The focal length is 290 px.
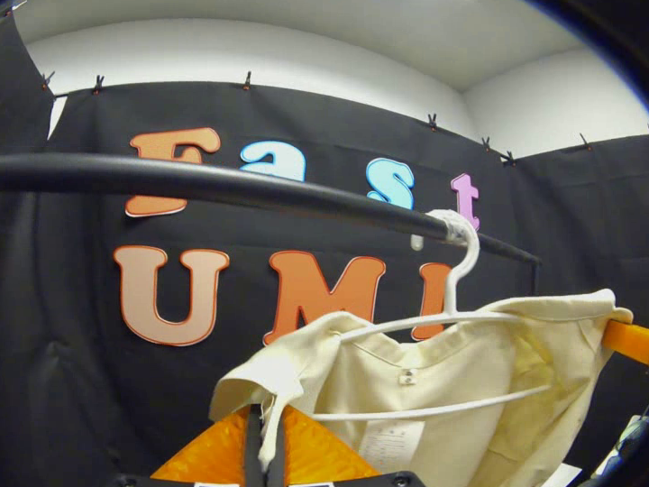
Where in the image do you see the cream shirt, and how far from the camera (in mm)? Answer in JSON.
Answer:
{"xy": [463, 387], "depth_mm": 186}

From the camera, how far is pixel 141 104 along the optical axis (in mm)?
748

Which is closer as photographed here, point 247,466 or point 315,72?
point 247,466

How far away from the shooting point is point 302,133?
88.2cm

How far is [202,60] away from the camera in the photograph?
0.888 meters

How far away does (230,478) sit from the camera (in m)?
0.058

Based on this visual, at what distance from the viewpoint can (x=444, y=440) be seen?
0.548 ft

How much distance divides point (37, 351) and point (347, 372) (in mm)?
792

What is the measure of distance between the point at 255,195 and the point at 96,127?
1014mm

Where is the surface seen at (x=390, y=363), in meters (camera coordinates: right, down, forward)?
(0.056, 0.103, 0.203)

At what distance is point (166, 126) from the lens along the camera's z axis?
0.769 m

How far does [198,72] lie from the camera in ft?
2.865

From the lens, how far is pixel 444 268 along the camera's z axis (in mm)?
863

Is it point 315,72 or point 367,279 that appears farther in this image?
point 315,72

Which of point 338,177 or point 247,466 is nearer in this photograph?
point 247,466

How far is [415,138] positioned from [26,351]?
1457 mm

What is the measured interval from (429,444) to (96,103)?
1.276 metres

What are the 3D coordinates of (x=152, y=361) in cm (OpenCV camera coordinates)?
(-46.5, 36.9, 63.0)
